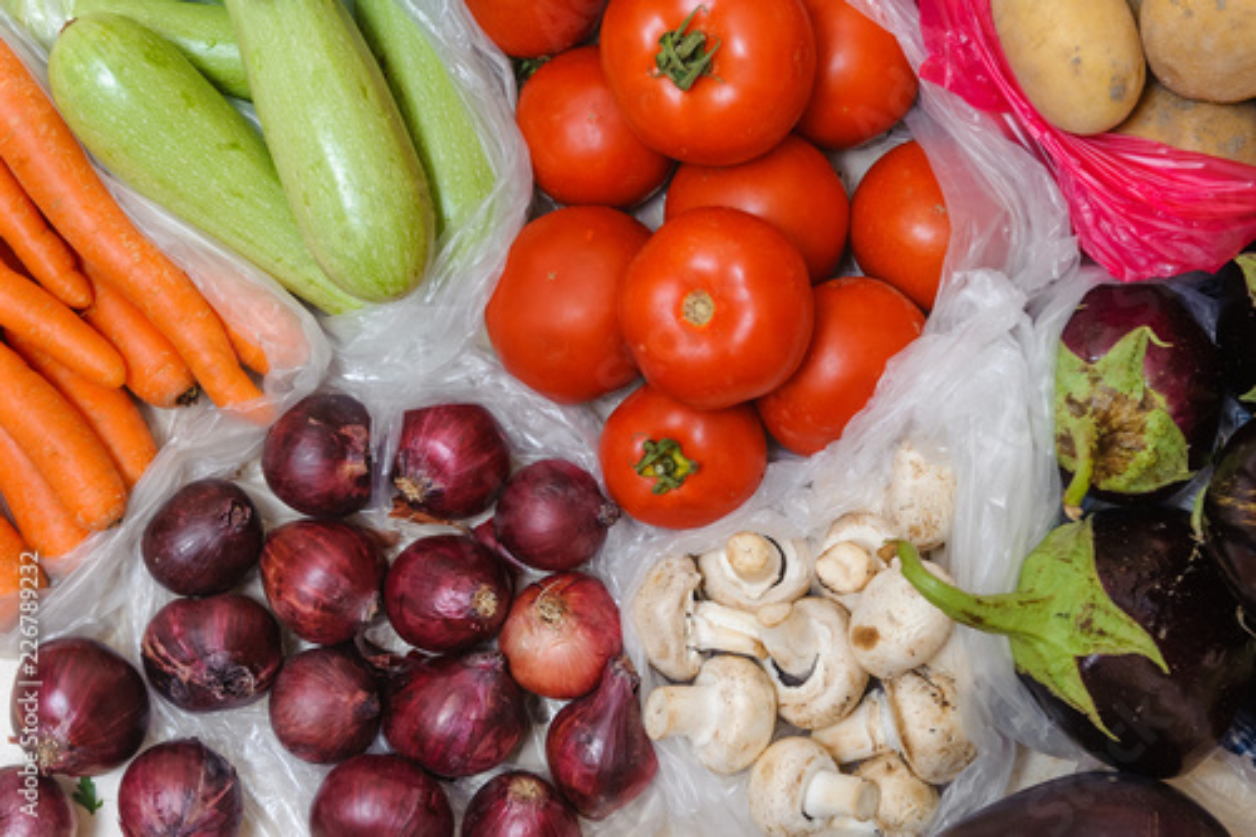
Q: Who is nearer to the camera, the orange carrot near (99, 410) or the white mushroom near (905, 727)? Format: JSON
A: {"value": "white mushroom"}
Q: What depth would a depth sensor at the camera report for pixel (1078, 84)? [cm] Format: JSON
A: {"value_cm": 54.4}
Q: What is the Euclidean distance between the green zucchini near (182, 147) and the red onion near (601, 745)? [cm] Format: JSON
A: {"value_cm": 29.3}
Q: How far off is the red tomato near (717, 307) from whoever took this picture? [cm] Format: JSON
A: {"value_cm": 57.6}
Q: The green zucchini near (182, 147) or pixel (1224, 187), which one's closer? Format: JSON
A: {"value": "pixel (1224, 187)"}
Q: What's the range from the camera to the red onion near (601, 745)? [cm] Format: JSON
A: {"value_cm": 62.6}
